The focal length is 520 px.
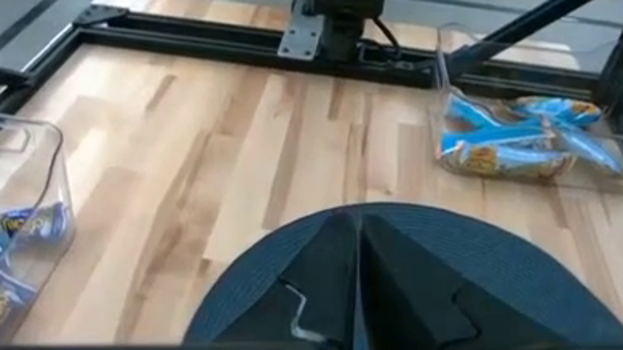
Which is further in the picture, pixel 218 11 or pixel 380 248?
pixel 218 11

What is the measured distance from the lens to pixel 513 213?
21.28 inches

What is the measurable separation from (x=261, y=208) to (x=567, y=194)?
33.4 cm

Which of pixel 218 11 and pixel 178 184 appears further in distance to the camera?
pixel 218 11

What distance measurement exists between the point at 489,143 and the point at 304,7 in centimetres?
35.2

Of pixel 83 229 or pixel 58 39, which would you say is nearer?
pixel 83 229

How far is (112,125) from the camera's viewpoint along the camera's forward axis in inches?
23.30

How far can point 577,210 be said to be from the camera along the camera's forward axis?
0.552 meters

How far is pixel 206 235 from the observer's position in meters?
0.489

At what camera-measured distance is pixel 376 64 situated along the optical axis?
27.46 inches

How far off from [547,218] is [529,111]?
0.164m

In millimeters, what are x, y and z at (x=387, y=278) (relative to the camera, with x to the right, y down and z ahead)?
(12, 16, 80)

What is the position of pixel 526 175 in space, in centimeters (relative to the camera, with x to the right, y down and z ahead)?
(23.6, 0.0, 56.9)

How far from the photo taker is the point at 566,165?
1.866ft

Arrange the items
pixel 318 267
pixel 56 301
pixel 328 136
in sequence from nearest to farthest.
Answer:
pixel 318 267 → pixel 56 301 → pixel 328 136

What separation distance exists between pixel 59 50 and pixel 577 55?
0.746 m

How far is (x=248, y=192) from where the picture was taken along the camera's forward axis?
53.3 centimetres

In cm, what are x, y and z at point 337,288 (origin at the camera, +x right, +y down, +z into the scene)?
(0.4, 1.6, 7.3)

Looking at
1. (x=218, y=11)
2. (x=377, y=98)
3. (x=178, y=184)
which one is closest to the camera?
(x=178, y=184)

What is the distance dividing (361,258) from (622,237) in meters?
0.536

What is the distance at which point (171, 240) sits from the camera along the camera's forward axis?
48.3 cm

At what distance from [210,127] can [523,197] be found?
1.178 ft

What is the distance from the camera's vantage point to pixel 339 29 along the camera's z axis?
679mm
